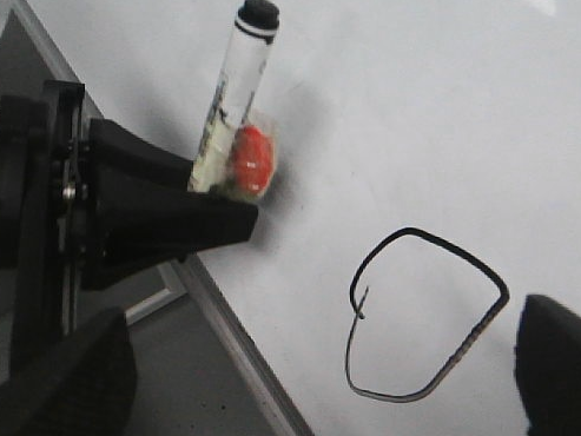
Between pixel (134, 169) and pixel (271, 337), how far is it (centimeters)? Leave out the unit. 11.5
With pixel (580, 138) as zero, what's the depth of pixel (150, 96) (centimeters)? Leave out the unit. 20.1
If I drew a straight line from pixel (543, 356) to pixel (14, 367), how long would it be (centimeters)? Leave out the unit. 15.8
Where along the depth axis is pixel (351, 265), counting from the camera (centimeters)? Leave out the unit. 25.8
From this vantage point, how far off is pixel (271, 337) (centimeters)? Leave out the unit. 30.3
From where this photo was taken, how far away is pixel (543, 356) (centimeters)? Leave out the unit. 10.2
